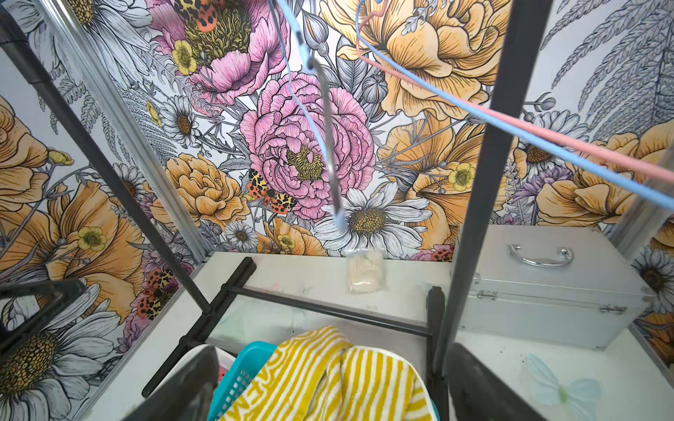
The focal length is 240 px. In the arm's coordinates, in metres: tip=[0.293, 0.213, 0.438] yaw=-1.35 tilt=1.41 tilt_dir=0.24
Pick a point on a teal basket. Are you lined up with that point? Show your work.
Teal basket: at (253, 357)
Going straight down, the gripper lands: below the picture
Error right in the picture ≈ -0.206 m
Error up in the picture ≈ 0.175 m
Picture right, in the arm's axes = (cos(yaw), sin(yaw)) = (cos(-1.35), sin(-1.35)) = (0.219, -0.976)
Picture up, in the arm's axes = (-sin(yaw), cos(yaw)) = (0.976, 0.219)
Move = error right × picture right + error up × picture up = -0.206 × (0.219, -0.976) + 0.175 × (0.976, 0.219) = (0.126, 0.239) m
Goal = tip + move = (0.293, 0.213) + (0.126, 0.239) = (0.419, 0.452) m
Length of the move = √(0.126² + 0.239²) = 0.270 m
Lined up (within 0.02 m)? 0.270 ≥ 0.02, so no
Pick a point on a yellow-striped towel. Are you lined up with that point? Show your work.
Yellow-striped towel: at (324, 379)
Going straight down, the gripper lands: below the picture
Error right in the picture ≈ -0.061 m
Error up in the picture ≈ 0.117 m
Picture right, in the arm's axes = (cos(yaw), sin(yaw)) = (cos(-1.35), sin(-1.35)) = (0.219, -0.976)
Picture up, in the arm's axes = (-sin(yaw), cos(yaw)) = (0.976, 0.219)
Move = error right × picture right + error up × picture up = -0.061 × (0.219, -0.976) + 0.117 × (0.976, 0.219) = (0.101, 0.085) m
Goal = tip + move = (0.293, 0.213) + (0.101, 0.085) = (0.394, 0.298) m
Length of the move = √(0.101² + 0.085²) = 0.132 m
Lined up (within 0.02 m)? 0.132 ≥ 0.02, so no
